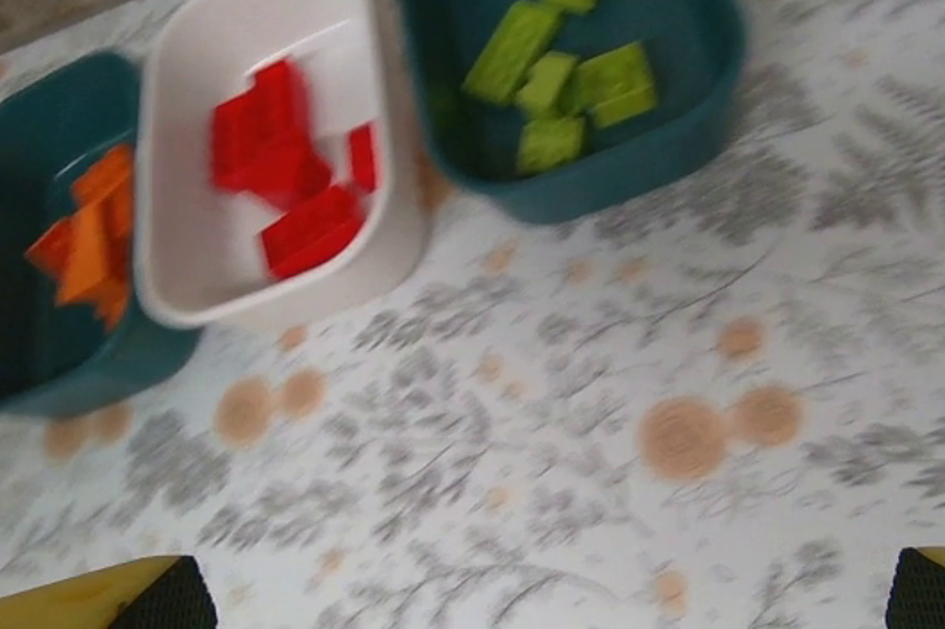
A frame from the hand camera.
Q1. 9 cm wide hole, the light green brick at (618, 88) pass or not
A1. yep

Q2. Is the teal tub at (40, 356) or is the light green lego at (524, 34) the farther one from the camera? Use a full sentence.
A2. Of the pair the teal tub at (40, 356) and the light green lego at (524, 34), the one farther out is the teal tub.

